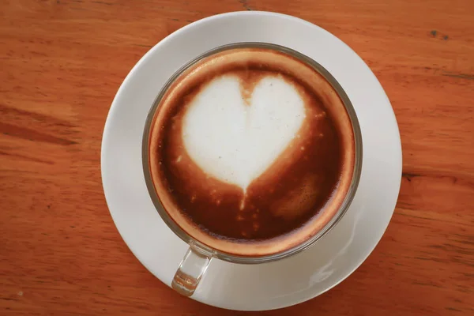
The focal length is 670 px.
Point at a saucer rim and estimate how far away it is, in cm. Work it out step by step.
Pixel: (115, 108)
Edge pixels: (120, 87), (378, 238)
Apparent span = √((378 - 120)² + (238 - 87)²) = 299 px
True span ≈ 14.3 cm
Distance = focal length × true span / apparent span = 670 × 14.3 / 299 = 32.0 cm
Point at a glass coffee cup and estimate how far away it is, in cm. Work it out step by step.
Pixel: (201, 246)
Edge pixels: (173, 287), (317, 64)
Apparent span = √((317 - 173)² + (287 - 64)²) = 265 px
True span ≈ 12.0 cm
Distance = focal length × true span / apparent span = 670 × 12.0 / 265 = 30.3 cm
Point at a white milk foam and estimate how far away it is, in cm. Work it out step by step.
Pixel: (241, 127)
Edge pixels: (187, 152), (301, 97)
Apparent span = √((301 - 187)² + (152 - 97)²) = 127 px
True span ≈ 5.7 cm
Distance = focal length × true span / apparent span = 670 × 5.7 / 127 = 30.1 cm
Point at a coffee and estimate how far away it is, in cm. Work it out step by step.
Pixel: (251, 152)
Edge pixels: (210, 55), (292, 246)
Apparent span = √((292 - 210)² + (246 - 55)²) = 208 px
True span ≈ 9.5 cm
Distance = focal length × true span / apparent span = 670 × 9.5 / 208 = 30.6 cm
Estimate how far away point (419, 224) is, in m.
0.33
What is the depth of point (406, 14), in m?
0.34
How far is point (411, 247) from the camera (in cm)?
33.4
